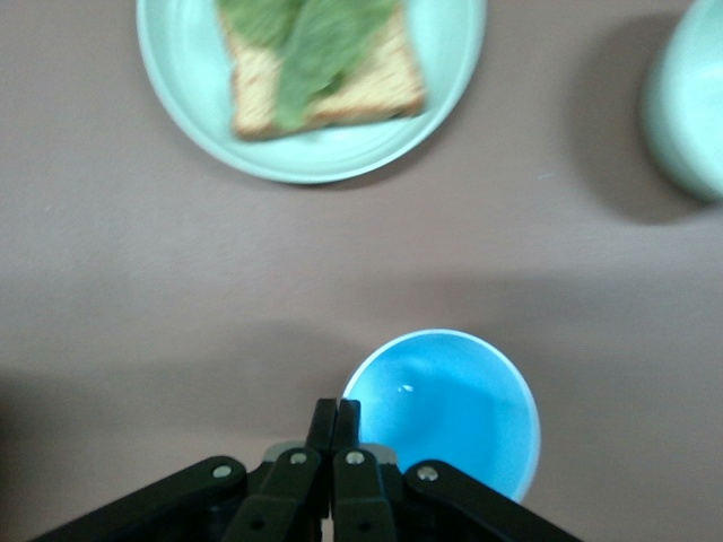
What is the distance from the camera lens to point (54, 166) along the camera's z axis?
0.929 feet

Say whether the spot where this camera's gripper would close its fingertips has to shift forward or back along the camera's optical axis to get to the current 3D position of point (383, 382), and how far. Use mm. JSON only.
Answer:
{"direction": "forward", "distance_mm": 68}

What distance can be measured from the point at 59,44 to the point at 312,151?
0.585 ft

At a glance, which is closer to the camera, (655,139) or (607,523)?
(655,139)

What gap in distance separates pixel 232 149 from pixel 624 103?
25.3 cm

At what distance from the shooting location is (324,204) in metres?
0.285

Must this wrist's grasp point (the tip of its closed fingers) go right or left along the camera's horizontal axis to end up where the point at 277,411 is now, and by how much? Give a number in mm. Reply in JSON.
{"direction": "left", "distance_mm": 48}

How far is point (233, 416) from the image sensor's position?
29.0 cm

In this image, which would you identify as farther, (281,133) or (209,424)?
(209,424)

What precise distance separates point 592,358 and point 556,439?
0.196ft

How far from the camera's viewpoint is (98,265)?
28.6 centimetres

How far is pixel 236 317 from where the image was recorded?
11.32 inches

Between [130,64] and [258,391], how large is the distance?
0.228 m

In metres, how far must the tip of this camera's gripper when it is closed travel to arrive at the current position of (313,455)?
0.046

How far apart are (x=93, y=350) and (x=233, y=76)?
19.9cm

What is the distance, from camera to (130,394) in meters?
0.289

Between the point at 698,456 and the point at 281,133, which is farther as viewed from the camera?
the point at 698,456

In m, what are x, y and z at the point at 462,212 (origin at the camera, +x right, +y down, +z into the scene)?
(0.064, -0.041, 0.286)

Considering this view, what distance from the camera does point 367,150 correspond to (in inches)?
10.84

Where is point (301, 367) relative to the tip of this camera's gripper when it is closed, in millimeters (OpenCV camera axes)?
(-32, -2, 125)

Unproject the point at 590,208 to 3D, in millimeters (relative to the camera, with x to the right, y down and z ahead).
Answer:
(148, -44, 286)

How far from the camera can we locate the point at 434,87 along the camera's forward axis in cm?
27.1

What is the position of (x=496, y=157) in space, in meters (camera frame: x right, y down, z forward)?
(0.086, -0.077, 0.284)

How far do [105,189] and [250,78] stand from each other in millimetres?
121

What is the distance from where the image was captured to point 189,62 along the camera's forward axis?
270 millimetres
